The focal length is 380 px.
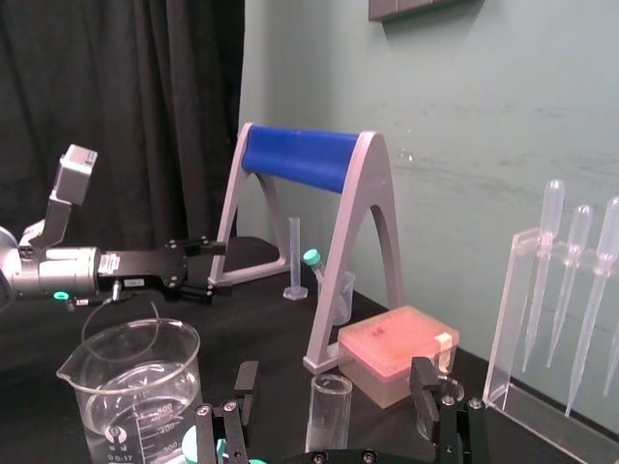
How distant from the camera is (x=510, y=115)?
650mm

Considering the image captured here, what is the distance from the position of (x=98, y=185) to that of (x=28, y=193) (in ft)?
0.599

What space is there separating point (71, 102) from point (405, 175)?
944 millimetres

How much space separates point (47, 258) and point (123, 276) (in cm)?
7.7

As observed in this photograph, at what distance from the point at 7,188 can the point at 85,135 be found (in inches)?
10.16

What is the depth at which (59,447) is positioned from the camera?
34.6 centimetres

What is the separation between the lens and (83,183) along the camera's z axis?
1.141 ft

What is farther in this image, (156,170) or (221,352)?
(156,170)

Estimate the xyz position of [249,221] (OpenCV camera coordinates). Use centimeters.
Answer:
(-25.4, -6.5, 151.1)

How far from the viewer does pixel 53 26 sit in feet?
3.272

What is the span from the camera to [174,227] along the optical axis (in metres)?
1.095

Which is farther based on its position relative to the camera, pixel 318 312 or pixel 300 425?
pixel 318 312

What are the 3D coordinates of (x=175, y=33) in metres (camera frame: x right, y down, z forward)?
(-0.322, -0.479, 0.883)

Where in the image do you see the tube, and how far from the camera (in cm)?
(328, 416), 15.4 cm

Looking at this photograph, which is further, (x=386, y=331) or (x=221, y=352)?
(x=221, y=352)

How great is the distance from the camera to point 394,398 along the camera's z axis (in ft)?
1.309

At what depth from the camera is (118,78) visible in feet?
3.481

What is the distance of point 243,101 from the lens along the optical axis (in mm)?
1437
